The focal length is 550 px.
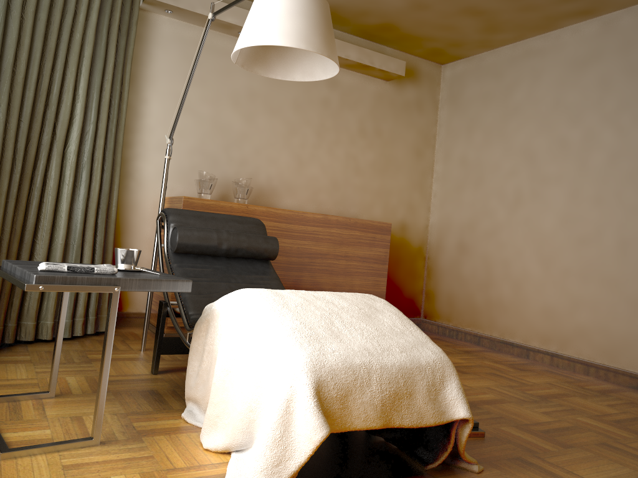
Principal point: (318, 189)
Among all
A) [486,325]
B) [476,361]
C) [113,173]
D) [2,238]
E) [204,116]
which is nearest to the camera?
[2,238]

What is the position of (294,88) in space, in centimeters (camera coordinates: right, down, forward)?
(-20, -81, 440)

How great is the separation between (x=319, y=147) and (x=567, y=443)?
286 centimetres

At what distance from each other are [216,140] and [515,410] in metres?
2.63

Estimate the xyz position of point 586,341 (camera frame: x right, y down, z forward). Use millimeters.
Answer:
(1777, 1010, 3655)

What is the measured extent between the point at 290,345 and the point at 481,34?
141 inches

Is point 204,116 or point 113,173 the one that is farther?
point 204,116

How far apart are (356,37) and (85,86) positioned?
94.9 inches

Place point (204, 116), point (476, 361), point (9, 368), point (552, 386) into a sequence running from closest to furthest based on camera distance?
1. point (9, 368)
2. point (552, 386)
3. point (476, 361)
4. point (204, 116)

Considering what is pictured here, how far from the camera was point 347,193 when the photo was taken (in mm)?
4635

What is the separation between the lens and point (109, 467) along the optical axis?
1571mm

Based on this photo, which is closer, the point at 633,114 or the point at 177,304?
the point at 177,304

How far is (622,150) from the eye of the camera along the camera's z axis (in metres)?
3.62

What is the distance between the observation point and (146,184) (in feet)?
12.4

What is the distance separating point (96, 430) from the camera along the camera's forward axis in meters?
1.72

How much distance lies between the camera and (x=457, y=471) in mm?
1796

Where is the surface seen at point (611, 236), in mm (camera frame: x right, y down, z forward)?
(1916, 306, 3605)

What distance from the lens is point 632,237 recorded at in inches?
137

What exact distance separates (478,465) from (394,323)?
530mm

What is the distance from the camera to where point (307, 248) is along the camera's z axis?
12.8ft

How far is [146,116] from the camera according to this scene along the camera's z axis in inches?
150

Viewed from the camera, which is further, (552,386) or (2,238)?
(552,386)

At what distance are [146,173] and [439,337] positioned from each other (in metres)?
2.70
